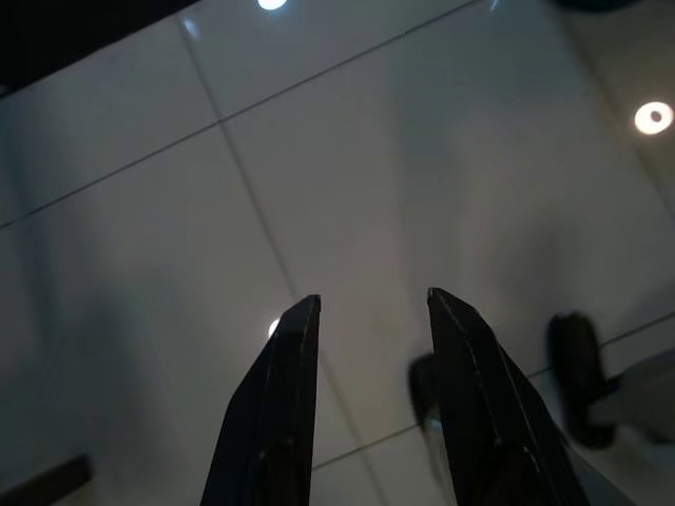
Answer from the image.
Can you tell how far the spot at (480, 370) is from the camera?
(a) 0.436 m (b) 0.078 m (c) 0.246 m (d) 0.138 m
b
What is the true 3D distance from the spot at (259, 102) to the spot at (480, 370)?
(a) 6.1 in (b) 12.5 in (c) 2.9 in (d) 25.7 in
d
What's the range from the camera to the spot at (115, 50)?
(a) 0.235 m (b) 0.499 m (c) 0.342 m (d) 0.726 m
d
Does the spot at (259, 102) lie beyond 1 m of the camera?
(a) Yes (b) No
b
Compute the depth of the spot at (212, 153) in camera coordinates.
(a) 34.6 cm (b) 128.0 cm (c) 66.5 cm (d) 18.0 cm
c
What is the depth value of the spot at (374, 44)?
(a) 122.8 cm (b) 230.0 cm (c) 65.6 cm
c
